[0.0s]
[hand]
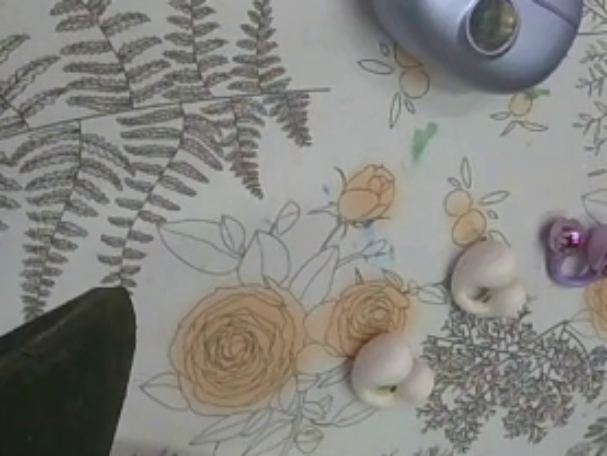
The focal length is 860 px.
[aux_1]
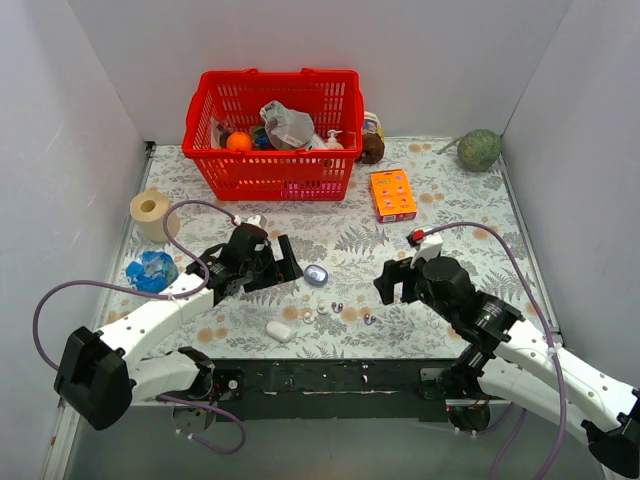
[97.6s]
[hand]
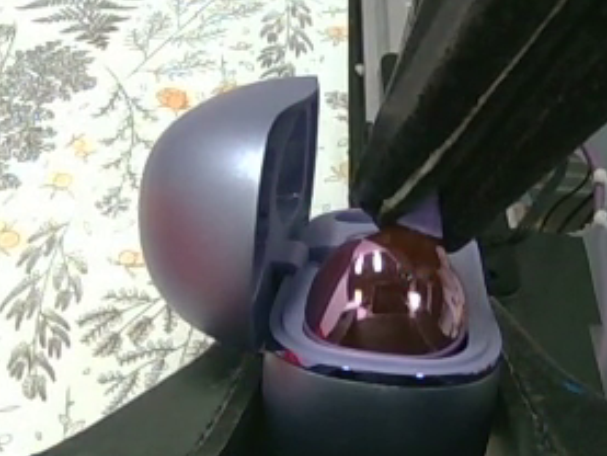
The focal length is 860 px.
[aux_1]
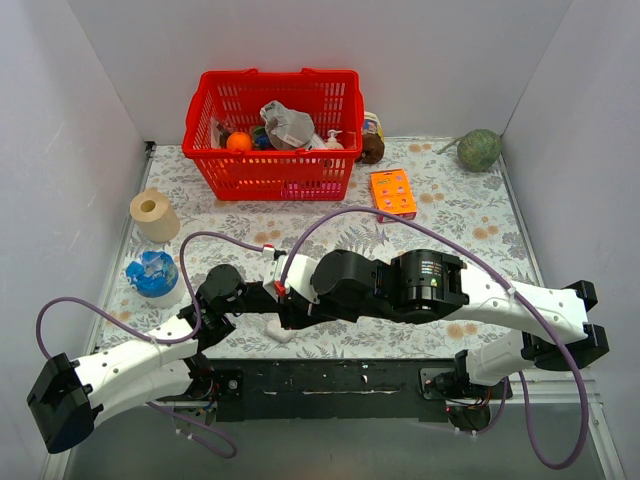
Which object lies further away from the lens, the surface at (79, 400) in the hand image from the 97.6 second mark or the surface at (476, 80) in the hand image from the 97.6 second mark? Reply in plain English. Probably the surface at (79, 400) in the hand image from the 97.6 second mark.
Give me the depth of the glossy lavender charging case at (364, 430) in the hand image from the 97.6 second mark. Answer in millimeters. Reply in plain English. It's roughly 90 mm from the lens.
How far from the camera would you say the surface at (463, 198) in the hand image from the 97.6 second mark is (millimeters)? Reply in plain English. It's about 94 mm away.
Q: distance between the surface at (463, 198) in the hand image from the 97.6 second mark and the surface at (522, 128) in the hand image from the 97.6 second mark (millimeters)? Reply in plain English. About 12 mm, straight-line.
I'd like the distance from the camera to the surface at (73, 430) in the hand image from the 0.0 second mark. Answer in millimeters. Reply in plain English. It's 129 mm away.
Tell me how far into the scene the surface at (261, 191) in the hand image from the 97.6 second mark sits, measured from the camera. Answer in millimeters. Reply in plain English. It's 90 mm away.
